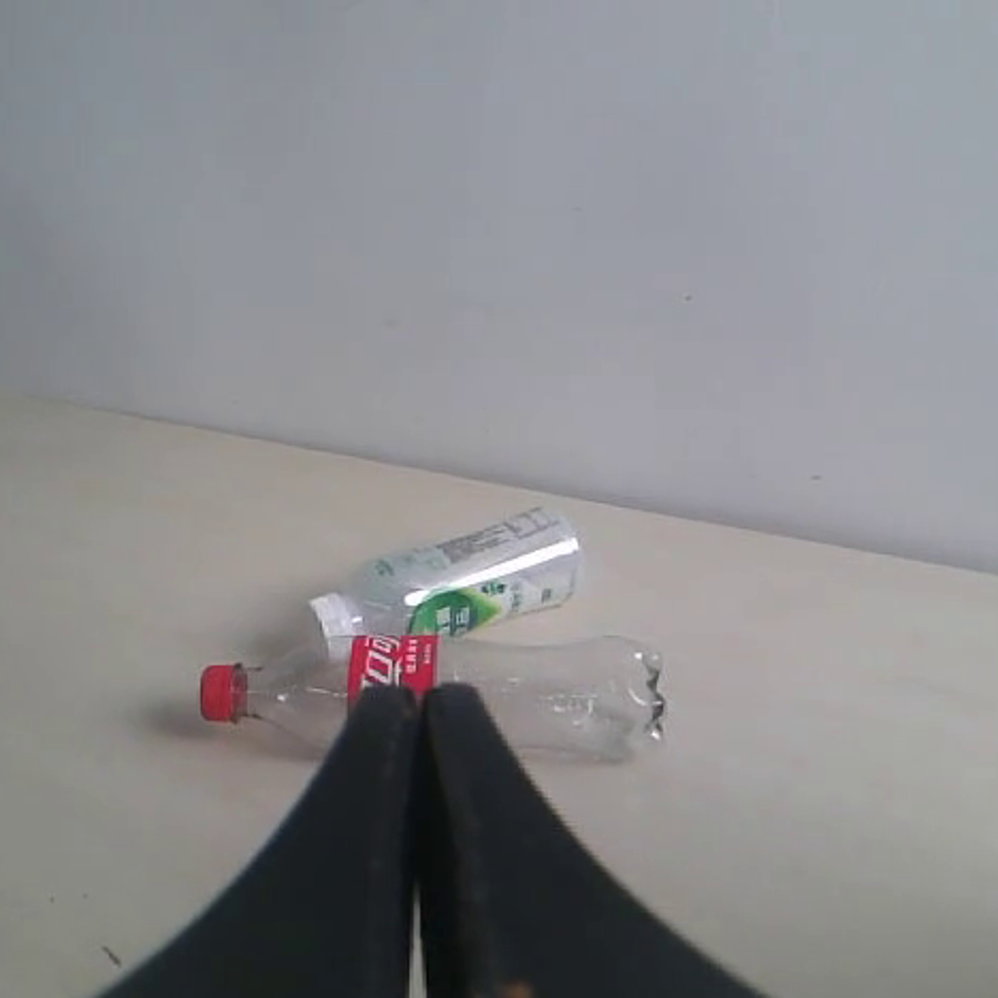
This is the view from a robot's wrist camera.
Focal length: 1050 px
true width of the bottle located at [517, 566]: 5.5 cm.
